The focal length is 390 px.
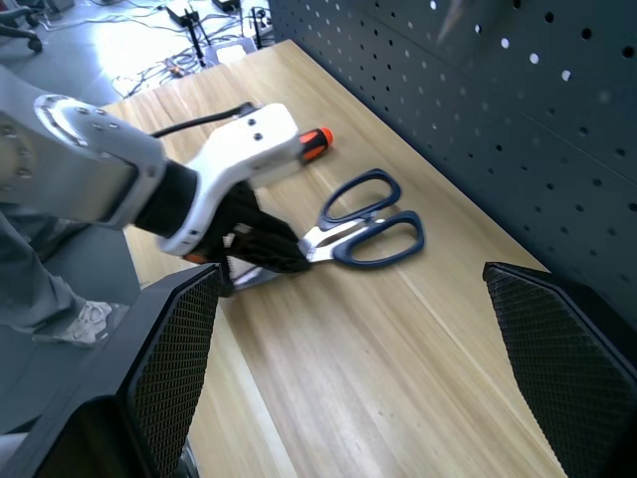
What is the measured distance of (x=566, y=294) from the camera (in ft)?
0.244

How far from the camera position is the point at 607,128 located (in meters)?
0.231

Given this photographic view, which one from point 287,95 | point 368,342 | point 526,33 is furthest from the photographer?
point 287,95

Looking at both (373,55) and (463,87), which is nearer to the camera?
(463,87)

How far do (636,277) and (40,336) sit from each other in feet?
4.089

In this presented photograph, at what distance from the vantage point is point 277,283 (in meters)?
0.333

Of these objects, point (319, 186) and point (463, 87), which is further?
point (319, 186)

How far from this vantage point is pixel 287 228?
309mm

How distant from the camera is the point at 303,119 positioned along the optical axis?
0.462 m

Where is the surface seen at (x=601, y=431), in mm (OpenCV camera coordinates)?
(47, 32, 63)

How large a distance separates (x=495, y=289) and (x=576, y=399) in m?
0.036

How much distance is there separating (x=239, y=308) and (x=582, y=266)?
0.275 metres

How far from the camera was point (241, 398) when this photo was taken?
0.279 metres

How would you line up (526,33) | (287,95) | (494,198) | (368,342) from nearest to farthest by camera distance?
(526,33) → (368,342) → (494,198) → (287,95)

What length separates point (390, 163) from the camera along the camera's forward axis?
1.330ft

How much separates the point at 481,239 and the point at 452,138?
0.102 m

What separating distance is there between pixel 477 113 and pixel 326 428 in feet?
0.894

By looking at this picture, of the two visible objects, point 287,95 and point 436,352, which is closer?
point 436,352

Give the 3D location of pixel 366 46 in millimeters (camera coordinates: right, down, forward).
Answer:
(57, -206, 422)

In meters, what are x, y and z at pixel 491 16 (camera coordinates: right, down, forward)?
(0.120, -0.148, 0.262)

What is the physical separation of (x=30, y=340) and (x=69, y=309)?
18.7 centimetres

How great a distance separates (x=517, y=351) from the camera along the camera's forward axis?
90 mm

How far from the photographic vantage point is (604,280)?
292mm
